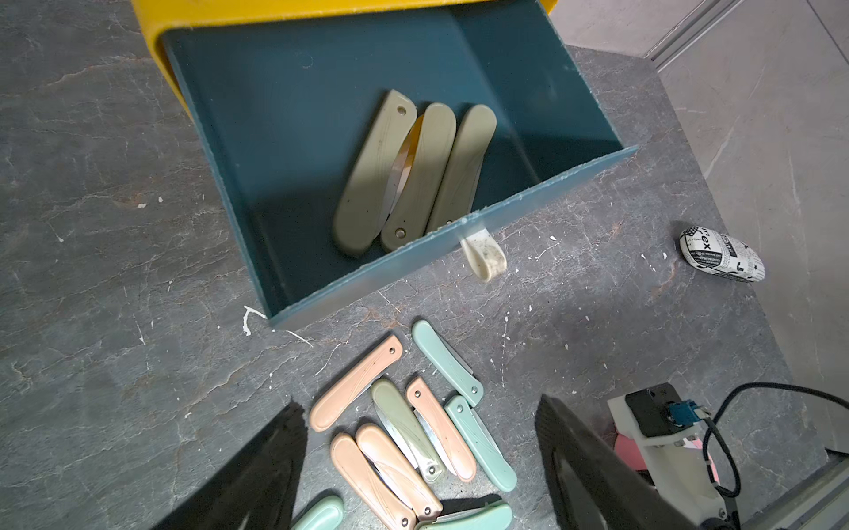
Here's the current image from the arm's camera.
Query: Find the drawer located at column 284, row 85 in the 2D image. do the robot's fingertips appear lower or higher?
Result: lower
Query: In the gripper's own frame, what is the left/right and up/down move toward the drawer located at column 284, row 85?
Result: left: 3.0 in, then up: 3.6 in
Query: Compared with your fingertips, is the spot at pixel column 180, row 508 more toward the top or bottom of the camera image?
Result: bottom
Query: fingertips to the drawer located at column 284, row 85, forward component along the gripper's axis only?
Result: 4.9 in
